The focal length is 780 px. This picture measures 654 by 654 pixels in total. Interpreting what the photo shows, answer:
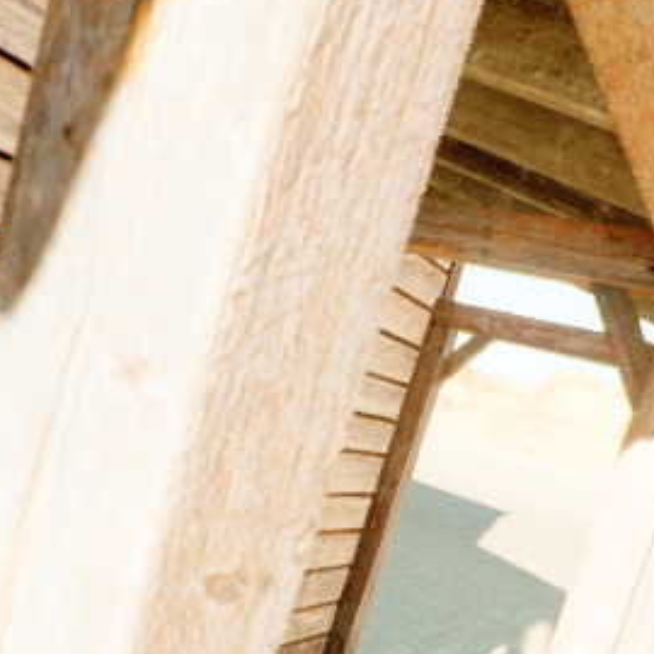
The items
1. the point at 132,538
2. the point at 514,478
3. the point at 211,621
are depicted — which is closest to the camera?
the point at 132,538

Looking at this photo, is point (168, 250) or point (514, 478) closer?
point (168, 250)

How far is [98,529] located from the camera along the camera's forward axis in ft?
1.28

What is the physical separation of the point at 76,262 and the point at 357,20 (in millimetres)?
188

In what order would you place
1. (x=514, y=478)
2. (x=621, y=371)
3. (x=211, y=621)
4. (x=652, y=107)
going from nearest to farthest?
(x=211, y=621)
(x=652, y=107)
(x=621, y=371)
(x=514, y=478)

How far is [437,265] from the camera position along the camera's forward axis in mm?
5495

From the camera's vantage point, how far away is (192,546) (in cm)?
40

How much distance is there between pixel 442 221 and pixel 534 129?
41cm

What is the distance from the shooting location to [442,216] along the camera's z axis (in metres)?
3.03

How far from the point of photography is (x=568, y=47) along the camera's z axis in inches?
82.4

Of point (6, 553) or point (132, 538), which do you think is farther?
point (6, 553)

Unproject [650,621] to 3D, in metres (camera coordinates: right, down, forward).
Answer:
(1.89, 1.75, 4.53)

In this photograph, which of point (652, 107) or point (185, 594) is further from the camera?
point (652, 107)

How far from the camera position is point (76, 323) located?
0.42 metres

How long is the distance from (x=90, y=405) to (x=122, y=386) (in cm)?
2

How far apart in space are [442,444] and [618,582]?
6651cm

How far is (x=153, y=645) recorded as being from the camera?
391mm

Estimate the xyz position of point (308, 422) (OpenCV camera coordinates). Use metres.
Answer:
(-0.01, 0.06, 0.48)

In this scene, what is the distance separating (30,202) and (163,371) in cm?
15

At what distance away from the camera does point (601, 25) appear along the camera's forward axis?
1179 mm

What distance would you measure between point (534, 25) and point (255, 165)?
1.94 m

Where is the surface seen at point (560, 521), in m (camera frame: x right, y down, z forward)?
(8.29, 7.16, 27.99)

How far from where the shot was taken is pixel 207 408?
39cm
